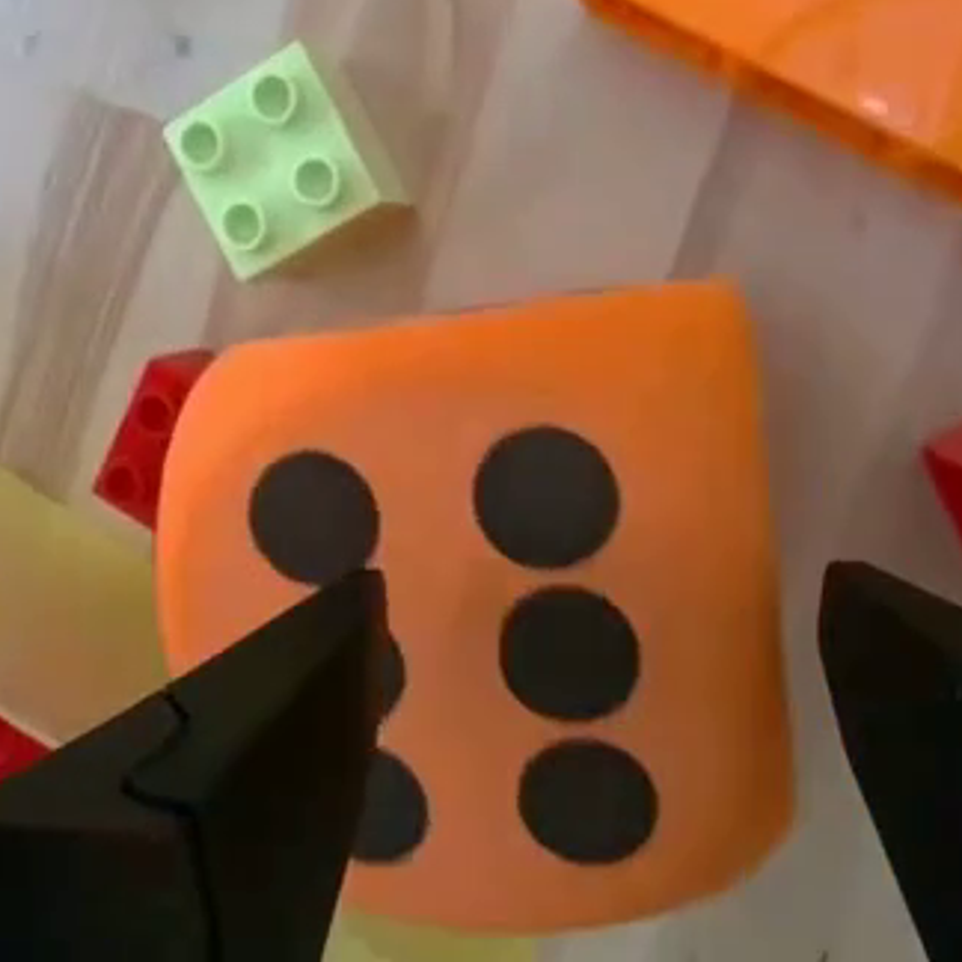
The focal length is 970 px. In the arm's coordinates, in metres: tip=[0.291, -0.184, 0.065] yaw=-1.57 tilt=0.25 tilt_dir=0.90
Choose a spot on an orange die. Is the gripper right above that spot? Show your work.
Orange die: pixel (485, 616)
Going straight down, the gripper lands at: (605, 603)
Gap right in the image ≈ -0.014 m
Gap up in the image ≈ -0.002 m
Image right, in the arm's axes = (cos(yaw), sin(yaw)) = (cos(-1.57), sin(-1.57)) = (0.001, -1.000)
Image up, in the arm's axes = (-sin(yaw), cos(yaw)) = (1.000, 0.001)
Move = gap right × image right + gap up × image up = -0.014 × (0.001, -1.000) + (-0.002) × (1.000, 0.001) = (-0.002, 0.014) m
Target = tip + move = (0.291, -0.184) + (-0.002, 0.014) = (0.289, -0.170) m
Distance to move = √((-0.002)² + 0.014²) = 0.014 m
Lined up (within 0.02 m)? 0.014 < 0.02, so yes
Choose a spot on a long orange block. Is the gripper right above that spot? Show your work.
Long orange block: pixel (930, 48)
Going straight down, the gripper lands at: (605, 603)
Gap right in the image ≈ 0.040 m
Gap up in the image ≈ 0.068 m
Image right, in the arm's axes = (cos(yaw), sin(yaw)) = (cos(-1.57), sin(-1.57)) = (0.001, -1.000)
Image up, in the arm's axes = (-sin(yaw), cos(yaw)) = (1.000, 0.001)
Move = gap right × image right + gap up × image up = 0.040 × (0.001, -1.000) + 0.068 × (1.000, 0.001) = (0.068, -0.040) m
Target = tip + move = (0.291, -0.184) + (0.068, -0.040) = (0.359, -0.224) m
Distance to move = √(0.068² + (-0.040)²) = 0.079 m
Lined up (within 0.02 m)? 0.079 ≥ 0.02, so no
